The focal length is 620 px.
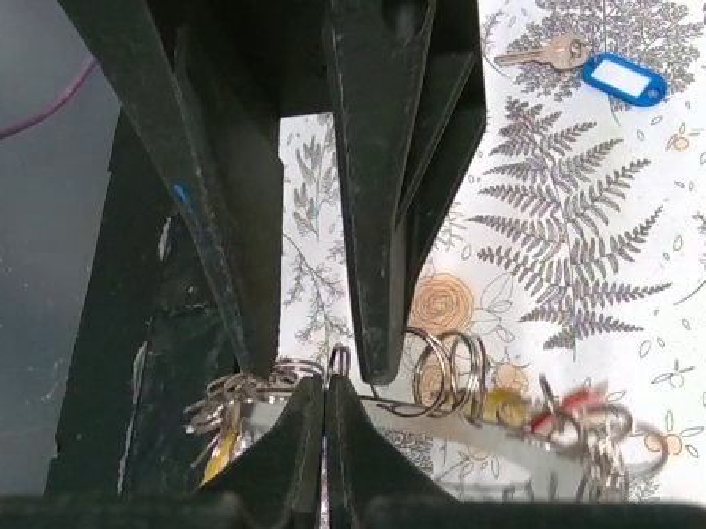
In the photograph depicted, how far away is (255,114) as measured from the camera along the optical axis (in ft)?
0.507

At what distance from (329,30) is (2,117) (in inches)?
19.37

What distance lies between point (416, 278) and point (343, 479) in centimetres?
8.0

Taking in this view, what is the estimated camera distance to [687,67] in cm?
36.4

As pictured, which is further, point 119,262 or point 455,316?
point 119,262

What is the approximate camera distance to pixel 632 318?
1.057 ft

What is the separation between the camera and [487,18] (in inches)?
16.20

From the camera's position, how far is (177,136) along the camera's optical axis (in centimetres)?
12.7

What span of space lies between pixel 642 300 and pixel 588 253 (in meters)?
0.037

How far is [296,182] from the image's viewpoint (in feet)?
1.329

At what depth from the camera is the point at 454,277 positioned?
0.355m

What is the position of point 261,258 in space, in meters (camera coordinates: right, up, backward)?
(-0.022, 0.001, -0.152)

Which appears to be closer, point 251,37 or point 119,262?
point 251,37

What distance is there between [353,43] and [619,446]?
0.263 meters

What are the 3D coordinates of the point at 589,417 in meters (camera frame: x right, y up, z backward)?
(0.119, -0.077, -0.310)

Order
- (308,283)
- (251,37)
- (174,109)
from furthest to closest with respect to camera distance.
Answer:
1. (308,283)
2. (251,37)
3. (174,109)

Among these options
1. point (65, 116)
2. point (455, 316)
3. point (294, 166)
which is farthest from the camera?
point (65, 116)

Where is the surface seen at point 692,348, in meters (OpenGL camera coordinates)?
(0.169, -0.042, -0.310)

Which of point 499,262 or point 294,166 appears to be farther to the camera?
point 294,166

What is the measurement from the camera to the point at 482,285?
349mm

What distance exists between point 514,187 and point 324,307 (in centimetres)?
13.0

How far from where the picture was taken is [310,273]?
37.9 cm

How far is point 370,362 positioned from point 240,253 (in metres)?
0.038
